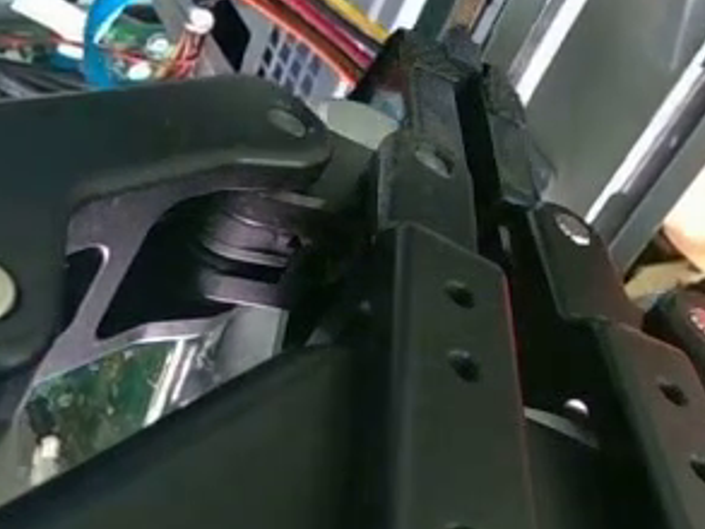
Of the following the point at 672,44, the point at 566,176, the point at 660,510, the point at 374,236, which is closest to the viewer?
the point at 660,510

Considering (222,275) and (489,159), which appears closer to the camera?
(222,275)

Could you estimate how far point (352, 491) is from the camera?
76 mm

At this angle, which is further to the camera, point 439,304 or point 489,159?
point 489,159

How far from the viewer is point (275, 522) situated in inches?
2.89

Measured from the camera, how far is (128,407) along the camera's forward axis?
0.419 m

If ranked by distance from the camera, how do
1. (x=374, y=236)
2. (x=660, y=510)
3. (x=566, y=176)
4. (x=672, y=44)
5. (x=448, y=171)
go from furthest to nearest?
(x=566, y=176) → (x=672, y=44) → (x=448, y=171) → (x=374, y=236) → (x=660, y=510)

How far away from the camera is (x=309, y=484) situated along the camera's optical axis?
0.254 ft

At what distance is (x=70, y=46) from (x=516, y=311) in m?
0.196

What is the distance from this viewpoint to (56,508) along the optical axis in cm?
6.7

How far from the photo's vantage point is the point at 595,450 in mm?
96

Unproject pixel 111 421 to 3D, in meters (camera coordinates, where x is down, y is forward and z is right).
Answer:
(0.070, 0.441, -0.108)

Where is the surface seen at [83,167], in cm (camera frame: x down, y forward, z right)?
(-0.9, 9.1, -2.6)

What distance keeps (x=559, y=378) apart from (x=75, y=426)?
0.411m

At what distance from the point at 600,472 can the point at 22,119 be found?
0.065 m

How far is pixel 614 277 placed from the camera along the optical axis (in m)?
0.126

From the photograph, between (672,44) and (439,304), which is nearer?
(439,304)

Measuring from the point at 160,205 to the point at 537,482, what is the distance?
1.83 inches

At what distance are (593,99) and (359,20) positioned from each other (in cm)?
13.8

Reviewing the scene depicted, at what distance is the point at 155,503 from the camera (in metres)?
0.070

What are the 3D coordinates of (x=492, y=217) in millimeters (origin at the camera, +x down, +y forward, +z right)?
(-7, 133, 19)

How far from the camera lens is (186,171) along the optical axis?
0.100 m
